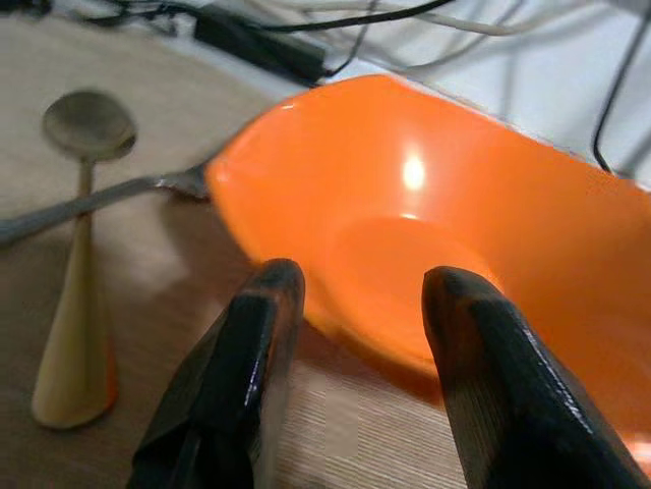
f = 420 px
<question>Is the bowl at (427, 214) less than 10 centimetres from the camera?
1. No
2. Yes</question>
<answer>1.</answer>
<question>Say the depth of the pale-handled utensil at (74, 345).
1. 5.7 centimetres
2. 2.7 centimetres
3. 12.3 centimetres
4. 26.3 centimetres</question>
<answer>3.</answer>
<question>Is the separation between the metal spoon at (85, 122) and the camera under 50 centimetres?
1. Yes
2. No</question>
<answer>1.</answer>
